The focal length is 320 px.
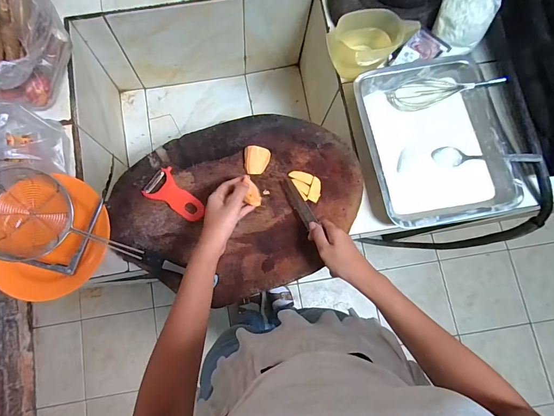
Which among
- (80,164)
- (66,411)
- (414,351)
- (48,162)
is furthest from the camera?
(66,411)

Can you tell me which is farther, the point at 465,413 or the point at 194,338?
the point at 194,338

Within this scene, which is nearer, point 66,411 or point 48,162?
point 48,162

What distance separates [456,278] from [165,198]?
128.1cm

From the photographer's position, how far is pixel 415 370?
0.444m

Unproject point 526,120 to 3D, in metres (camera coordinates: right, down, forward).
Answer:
(0.438, -0.155, 0.611)

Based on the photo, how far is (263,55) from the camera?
88.1 centimetres

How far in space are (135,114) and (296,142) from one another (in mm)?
547

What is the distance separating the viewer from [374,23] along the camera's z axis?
600 mm

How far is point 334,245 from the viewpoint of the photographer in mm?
482

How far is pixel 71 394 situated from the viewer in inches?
45.37

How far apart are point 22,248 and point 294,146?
0.515m

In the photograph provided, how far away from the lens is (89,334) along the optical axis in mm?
1200

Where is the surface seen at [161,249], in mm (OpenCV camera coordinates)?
(-198, 70, 536)

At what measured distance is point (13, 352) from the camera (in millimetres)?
1061

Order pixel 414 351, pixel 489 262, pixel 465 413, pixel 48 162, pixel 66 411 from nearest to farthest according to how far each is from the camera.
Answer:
1. pixel 465 413
2. pixel 414 351
3. pixel 48 162
4. pixel 66 411
5. pixel 489 262

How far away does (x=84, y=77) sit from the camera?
668 millimetres

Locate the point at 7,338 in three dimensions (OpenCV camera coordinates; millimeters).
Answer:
(-935, 450, 1042)

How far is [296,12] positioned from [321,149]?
0.383 metres

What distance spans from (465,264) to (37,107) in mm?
1537

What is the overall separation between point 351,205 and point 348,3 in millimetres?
399

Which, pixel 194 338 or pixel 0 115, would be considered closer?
pixel 194 338

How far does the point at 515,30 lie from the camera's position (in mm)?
668
